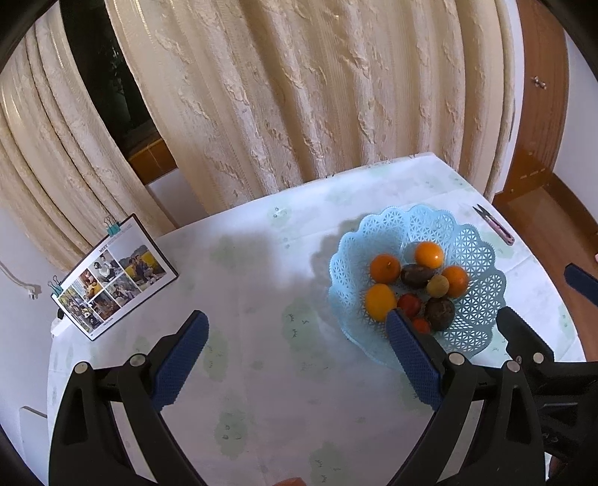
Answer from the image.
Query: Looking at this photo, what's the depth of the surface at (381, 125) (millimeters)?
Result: 638 mm
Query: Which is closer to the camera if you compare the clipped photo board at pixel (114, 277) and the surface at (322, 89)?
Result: the clipped photo board at pixel (114, 277)
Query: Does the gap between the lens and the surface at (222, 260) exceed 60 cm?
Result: no
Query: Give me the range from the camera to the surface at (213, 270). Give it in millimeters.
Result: 376 mm
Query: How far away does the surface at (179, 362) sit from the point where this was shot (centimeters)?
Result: 7.6 cm
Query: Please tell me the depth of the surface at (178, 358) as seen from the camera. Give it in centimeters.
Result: 7.5 cm
